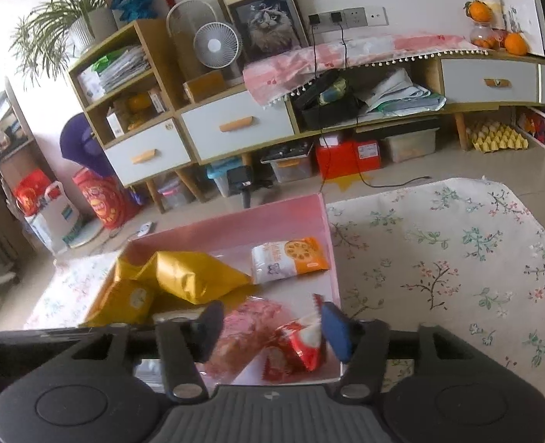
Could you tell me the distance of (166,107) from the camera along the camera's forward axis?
1.066 meters

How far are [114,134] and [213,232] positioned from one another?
0.988 meters

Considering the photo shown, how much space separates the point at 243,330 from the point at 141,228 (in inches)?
45.30

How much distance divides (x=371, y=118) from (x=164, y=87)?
0.722 metres

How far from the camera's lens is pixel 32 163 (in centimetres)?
135.2

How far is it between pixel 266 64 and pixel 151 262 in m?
0.839

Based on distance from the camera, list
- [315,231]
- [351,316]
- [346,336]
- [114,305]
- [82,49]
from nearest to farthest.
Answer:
[346,336] < [351,316] < [114,305] < [315,231] < [82,49]

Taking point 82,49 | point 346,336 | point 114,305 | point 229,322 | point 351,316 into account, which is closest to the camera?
point 346,336

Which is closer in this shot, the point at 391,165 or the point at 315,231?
the point at 315,231

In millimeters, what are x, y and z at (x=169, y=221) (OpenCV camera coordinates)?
(-439, -4, 1175)

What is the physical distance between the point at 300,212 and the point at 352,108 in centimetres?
71.9

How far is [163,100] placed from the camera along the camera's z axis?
1.050m

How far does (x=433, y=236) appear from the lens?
255 millimetres

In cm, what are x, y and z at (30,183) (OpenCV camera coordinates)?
(-137.5, -24.1, 118.6)

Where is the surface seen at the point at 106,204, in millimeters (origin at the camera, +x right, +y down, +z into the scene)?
(-828, -94, 1259)

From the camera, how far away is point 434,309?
0.194 metres

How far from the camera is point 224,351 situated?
0.546 feet

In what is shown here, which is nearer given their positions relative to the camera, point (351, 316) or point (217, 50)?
point (351, 316)

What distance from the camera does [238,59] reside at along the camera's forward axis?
3.243ft

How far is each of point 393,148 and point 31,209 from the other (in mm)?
1828

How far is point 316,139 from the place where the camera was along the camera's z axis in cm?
100.1

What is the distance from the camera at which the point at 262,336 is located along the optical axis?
0.183 metres

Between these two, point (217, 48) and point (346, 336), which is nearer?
point (346, 336)
